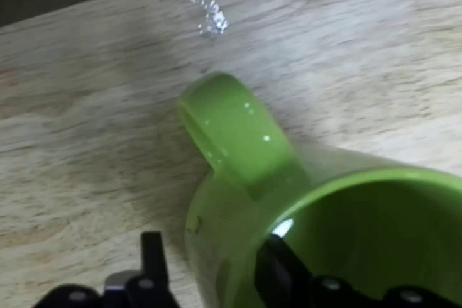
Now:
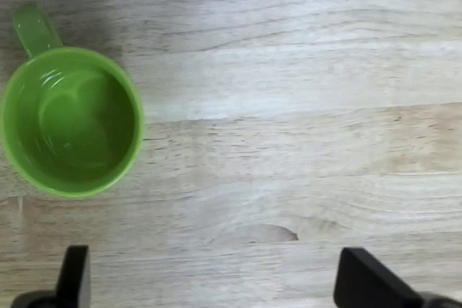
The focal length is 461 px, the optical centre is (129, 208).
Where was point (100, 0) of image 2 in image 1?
[303, 58]
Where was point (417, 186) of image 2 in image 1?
out of view
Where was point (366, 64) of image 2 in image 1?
out of view
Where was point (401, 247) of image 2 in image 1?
out of view
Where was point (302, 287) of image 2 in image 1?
out of view
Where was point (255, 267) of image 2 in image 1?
out of view
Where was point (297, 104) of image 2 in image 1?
out of view
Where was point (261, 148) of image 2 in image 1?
out of view
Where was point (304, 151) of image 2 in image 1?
out of view
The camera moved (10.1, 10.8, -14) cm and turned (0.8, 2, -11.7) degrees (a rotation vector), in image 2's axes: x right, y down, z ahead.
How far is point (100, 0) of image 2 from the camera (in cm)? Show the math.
Same point in image 1: (303, 58)
Lens distortion: small
With the camera's turn undone = (303, 58) rotated by (-0.8, -2, 11.7) degrees = (310, 103)
Parallax in x = 310 - 100 = 210 px
Pixels from centre = 310 - 129 = 181 px
Depth = (focal length * move right - pixels from centre * move ahead) / parallax = (461 * 10.1 - 181 * (-14)) / 210 = (4656.1 - (-2534)) / 210 = 7190.1 / 210 = 34.2 cm
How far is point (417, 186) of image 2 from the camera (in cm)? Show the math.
Same point in image 1: out of view, so can't triangulate
Depth by eye ~ 36.6 cm
